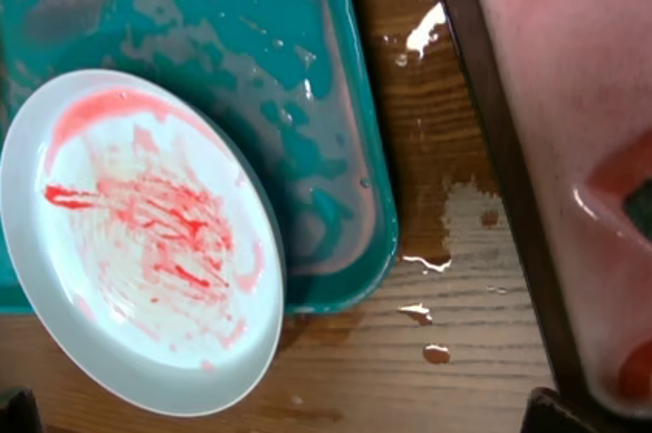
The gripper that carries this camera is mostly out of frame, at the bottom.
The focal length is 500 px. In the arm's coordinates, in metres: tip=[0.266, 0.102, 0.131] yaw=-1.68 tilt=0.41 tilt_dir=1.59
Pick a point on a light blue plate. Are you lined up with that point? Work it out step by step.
Light blue plate: pixel (146, 232)
Going straight down, the gripper lands at: (413, 174)
Gap right in the image ~ -0.131 m
Gap up in the image ~ -0.051 m
Image right, in the arm's axes = (cos(yaw), sin(yaw)) = (cos(-1.68), sin(-1.68)) = (-0.109, -0.994)
Image up, in the arm's axes = (-sin(yaw), cos(yaw)) = (0.994, -0.109)
Move = gap right * image right + gap up * image up = -0.131 * (-0.109, -0.994) + (-0.051) * (0.994, -0.109) = (-0.036, 0.136) m
Target = tip + move = (0.266, 0.102) + (-0.036, 0.136) = (0.230, 0.238) m
Distance to move = sqrt((-0.036)**2 + 0.136**2) = 0.141 m
Lined up (within 0.02 m)? 0.141 >= 0.02, so no
